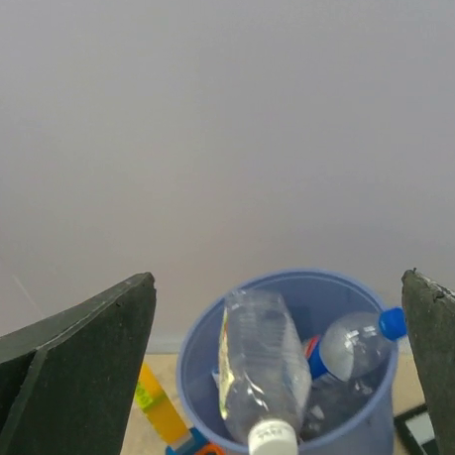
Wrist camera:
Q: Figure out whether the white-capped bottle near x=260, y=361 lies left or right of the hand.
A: left
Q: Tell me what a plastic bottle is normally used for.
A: A plastic bottle is normally used for holding and carrying liquids such as drinks.
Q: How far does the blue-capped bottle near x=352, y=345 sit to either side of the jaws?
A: 3.2 in right
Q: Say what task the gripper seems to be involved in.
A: It seems to be putting items into a round container or taking them out of it.
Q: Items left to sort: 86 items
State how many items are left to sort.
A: There are 86 items left to sort.
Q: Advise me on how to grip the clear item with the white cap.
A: Grip it gently but firmly, because its thin plastic sides can crumple when squeezed.
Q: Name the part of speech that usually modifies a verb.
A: An adverb usually modifies a verb.
